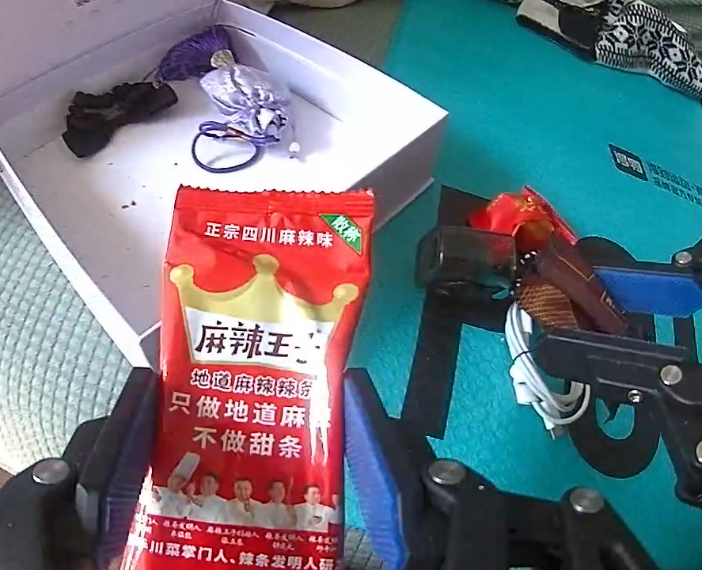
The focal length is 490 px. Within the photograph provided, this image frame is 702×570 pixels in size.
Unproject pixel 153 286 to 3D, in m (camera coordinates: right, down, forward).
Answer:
(-0.108, 0.002, 0.254)

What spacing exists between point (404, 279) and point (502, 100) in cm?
23.2

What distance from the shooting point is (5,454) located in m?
0.248

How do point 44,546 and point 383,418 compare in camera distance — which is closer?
point 44,546

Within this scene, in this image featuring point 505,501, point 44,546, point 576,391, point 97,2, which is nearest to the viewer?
point 44,546

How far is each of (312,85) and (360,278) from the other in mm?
267

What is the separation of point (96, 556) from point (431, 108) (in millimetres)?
289

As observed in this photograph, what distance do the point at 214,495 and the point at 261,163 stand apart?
25.7cm

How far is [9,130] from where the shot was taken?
26.8 cm

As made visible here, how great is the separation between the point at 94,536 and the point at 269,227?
3.49 inches

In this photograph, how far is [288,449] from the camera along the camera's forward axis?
105 millimetres

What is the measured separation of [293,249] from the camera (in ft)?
0.417

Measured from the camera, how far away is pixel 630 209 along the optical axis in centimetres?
36.2

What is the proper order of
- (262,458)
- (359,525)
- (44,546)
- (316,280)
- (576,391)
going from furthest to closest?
(576,391) > (359,525) > (316,280) > (262,458) > (44,546)

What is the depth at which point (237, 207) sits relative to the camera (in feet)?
0.425

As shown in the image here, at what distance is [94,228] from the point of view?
269 millimetres

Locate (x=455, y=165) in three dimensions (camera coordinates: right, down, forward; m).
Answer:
(0.080, -0.087, 0.351)

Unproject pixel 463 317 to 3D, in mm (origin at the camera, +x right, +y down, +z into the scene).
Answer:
(66, 19, 280)

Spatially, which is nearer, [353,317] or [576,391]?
[353,317]

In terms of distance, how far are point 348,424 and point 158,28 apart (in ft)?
1.129

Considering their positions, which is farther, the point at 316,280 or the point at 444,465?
the point at 316,280

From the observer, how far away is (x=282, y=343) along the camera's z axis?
0.379ft

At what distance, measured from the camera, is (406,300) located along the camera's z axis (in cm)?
28.0
